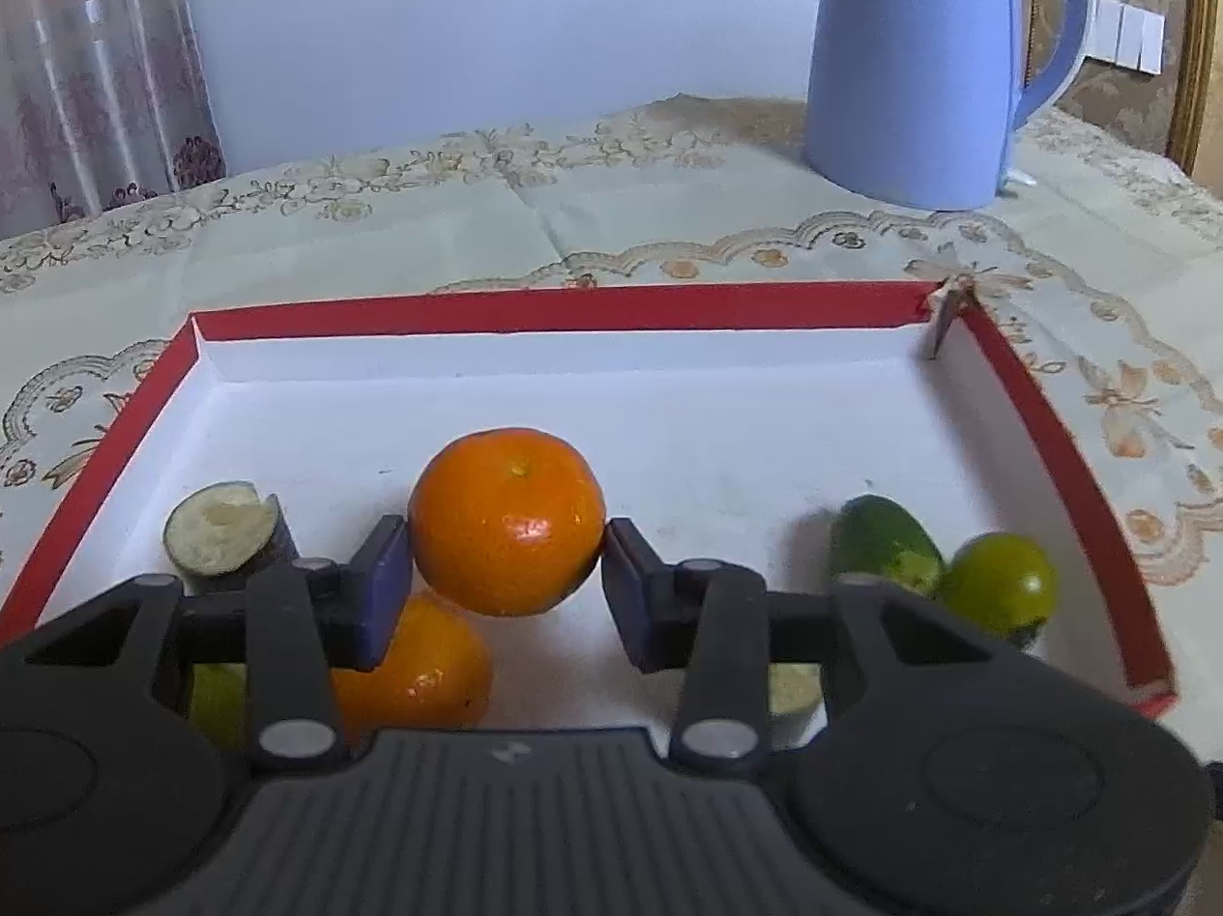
**Were the photo printed and hung upside down on a wall, which of the orange at pixel (506, 514) or the blue kettle would be seen nearer the ceiling?
A: the blue kettle B: the orange**
B

**Turn the image upside down: which of the orange at pixel (506, 514) or the blue kettle would now appear higher?
A: the orange B: the blue kettle**
A

**To bring the camera into contact with one of the orange at pixel (506, 514) or the blue kettle, which needs less travel?
A: the orange B: the blue kettle**
A

**If both were identical tools, which would look smaller to this wrist camera, the orange at pixel (506, 514) or the blue kettle?
A: the blue kettle B: the orange**
A

**To help someone find the blue kettle, should I tell them to look left of the orange at pixel (506, 514) in the image?
A: no B: yes**
A

**Which direction, right or left, should a viewer glance to move from the green round fruit at pixel (1000, 580) over to the orange at pixel (506, 514) in this picture?
A: right B: left**
B

